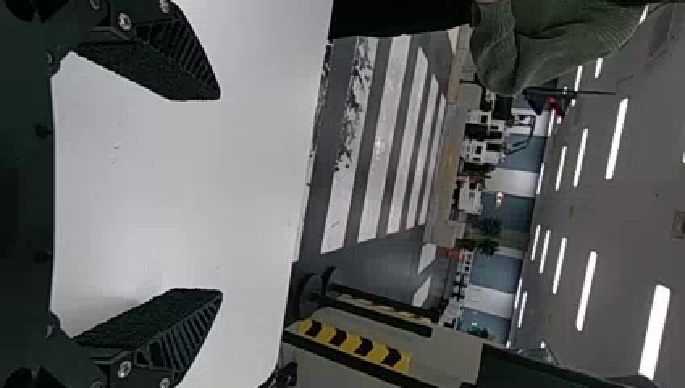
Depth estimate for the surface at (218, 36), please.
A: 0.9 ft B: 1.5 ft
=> B: 1.5 ft
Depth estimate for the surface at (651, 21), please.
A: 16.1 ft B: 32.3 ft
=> A: 16.1 ft
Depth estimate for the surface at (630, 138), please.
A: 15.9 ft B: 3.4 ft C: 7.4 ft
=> A: 15.9 ft
